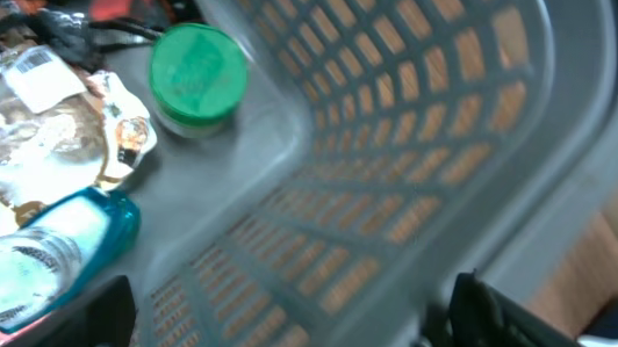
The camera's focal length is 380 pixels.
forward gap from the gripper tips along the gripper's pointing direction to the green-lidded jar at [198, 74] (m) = 0.179
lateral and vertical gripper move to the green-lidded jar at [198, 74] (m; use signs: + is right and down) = (-0.063, -0.014)
